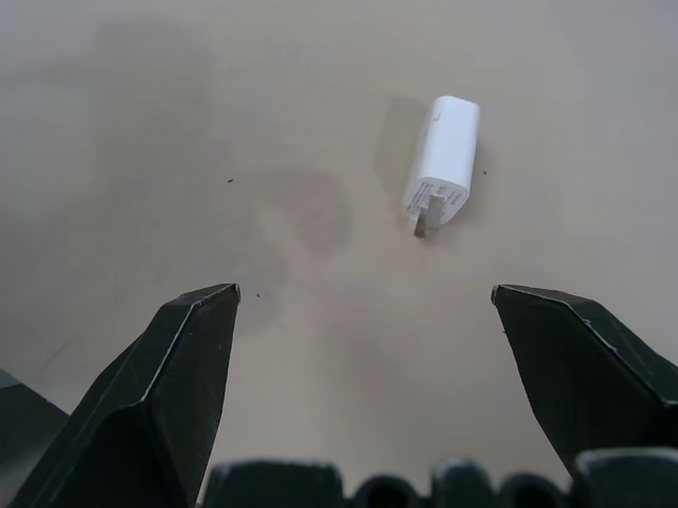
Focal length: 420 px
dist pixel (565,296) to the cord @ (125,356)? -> I don't see any cord in this image.
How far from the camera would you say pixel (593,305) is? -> It's roughly 7.3 cm from the lens.
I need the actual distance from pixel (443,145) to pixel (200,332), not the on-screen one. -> 14.1 cm
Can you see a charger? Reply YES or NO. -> YES
